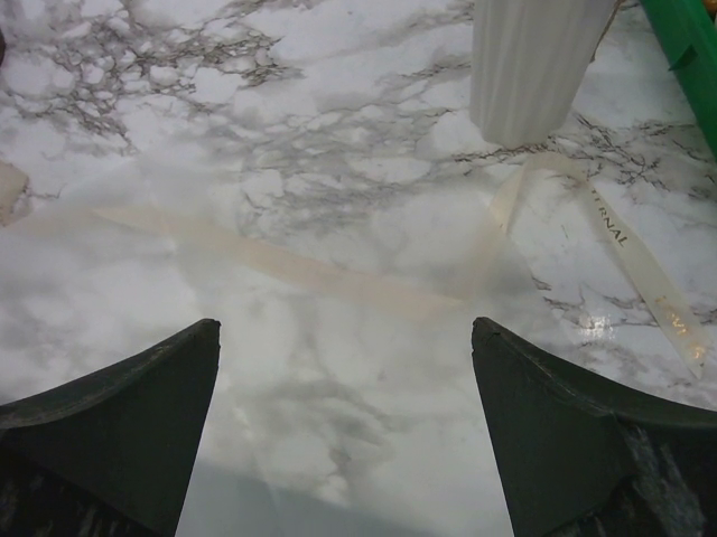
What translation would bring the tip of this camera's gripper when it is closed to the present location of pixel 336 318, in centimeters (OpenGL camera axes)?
(-1.6, -2.2, -23.4)

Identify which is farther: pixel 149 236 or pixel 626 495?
pixel 149 236

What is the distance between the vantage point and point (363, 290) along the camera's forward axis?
0.384 meters

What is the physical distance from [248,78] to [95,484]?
45.0cm

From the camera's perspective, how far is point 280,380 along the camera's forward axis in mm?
382

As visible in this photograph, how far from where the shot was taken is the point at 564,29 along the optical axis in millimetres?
244

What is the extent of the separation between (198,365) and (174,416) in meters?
0.020

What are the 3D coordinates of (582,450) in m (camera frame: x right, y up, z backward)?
(0.038, -0.031, -0.074)

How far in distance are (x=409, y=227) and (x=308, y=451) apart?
20.9 cm

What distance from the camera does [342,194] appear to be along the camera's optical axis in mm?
407

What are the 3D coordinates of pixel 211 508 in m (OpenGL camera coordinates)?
(-0.128, -0.203, -0.372)

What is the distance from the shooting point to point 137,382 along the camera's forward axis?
0.312 ft

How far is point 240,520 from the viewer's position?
36.4cm

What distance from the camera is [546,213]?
366mm

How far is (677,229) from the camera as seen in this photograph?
34.2 centimetres

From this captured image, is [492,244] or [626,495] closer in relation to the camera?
[626,495]

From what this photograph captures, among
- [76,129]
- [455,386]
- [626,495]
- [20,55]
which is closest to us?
[626,495]

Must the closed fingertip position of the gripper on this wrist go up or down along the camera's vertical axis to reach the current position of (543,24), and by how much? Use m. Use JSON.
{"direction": "up", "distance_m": 0.158}

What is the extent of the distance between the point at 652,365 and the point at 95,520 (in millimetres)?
365

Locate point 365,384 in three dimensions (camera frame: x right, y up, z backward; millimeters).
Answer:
(4, -95, -367)

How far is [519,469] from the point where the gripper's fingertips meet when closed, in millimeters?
68

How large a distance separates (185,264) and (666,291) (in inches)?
16.36

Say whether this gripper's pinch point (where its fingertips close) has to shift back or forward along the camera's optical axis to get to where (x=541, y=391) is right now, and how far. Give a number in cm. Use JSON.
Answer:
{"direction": "back", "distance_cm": 5.9}

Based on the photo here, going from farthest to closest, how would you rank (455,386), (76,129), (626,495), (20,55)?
(20,55) → (76,129) → (455,386) → (626,495)

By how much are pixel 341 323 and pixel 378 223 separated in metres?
0.095

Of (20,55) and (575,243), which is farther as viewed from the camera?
(20,55)

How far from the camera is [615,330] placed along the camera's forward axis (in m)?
0.337
